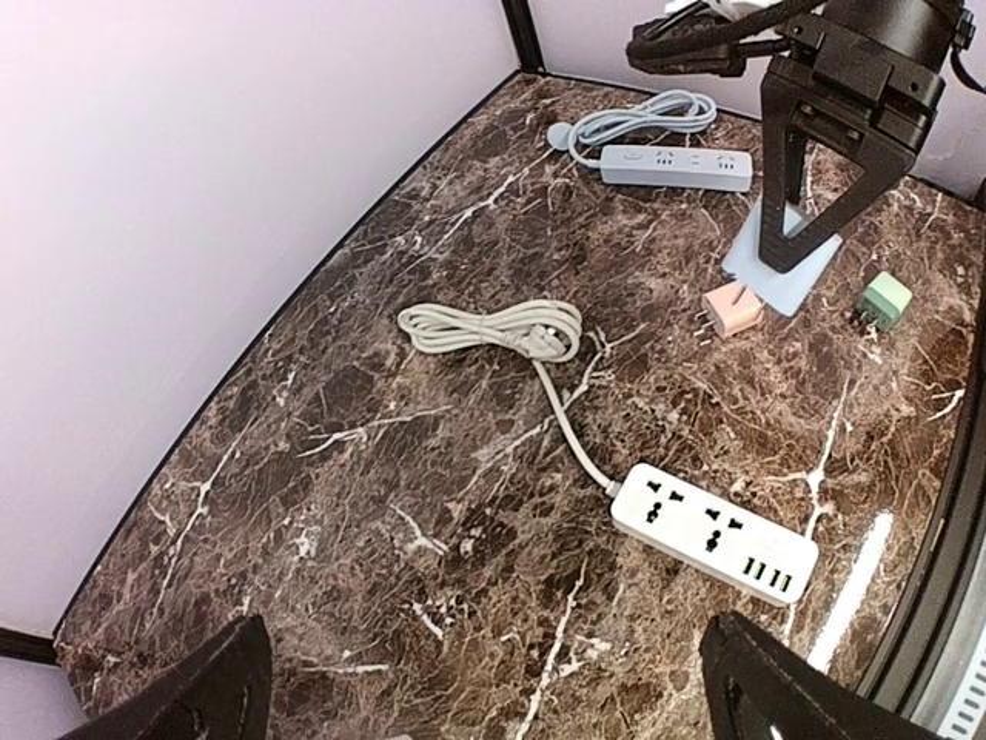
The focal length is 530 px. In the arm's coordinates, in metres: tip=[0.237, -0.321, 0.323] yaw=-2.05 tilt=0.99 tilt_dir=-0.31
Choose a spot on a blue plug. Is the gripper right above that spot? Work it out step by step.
Blue plug: at (786, 270)
Going straight down, the gripper lands at: (599, 655)
Error right in the image: about 0.114 m
Error up in the image: about 0.135 m
Image right, in the arm's axes = (cos(yaw), sin(yaw)) = (cos(-2.05), sin(-2.05)) = (-0.461, -0.887)
Image up, in the arm's axes = (-sin(yaw), cos(yaw)) = (0.887, -0.461)
Move = error right * image right + error up * image up = 0.114 * (-0.461, -0.887) + 0.135 * (0.887, -0.461) = (0.067, -0.163) m
Target = tip + move = (0.237, -0.321) + (0.067, -0.163) = (0.304, -0.484) m
Length of the move = sqrt(0.067^2 + (-0.163)^2) = 0.176 m
Lined up (within 0.02 m)? 0.176 >= 0.02, so no
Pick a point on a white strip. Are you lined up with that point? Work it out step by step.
White strip: at (712, 534)
Going straight down, the gripper lands at: (599, 655)
Error right in the image: about 0.091 m
Error up in the image: about 0.075 m
Image right, in the arm's axes = (cos(yaw), sin(yaw)) = (cos(-2.05), sin(-2.05)) = (-0.461, -0.887)
Image up, in the arm's axes = (-sin(yaw), cos(yaw)) = (0.887, -0.461)
Move = error right * image right + error up * image up = 0.091 * (-0.461, -0.887) + 0.075 * (0.887, -0.461) = (0.025, -0.115) m
Target = tip + move = (0.237, -0.321) + (0.025, -0.115) = (0.262, -0.436) m
Length of the move = sqrt(0.025^2 + (-0.115)^2) = 0.118 m
Lined up (within 0.02 m)? 0.118 >= 0.02, so no
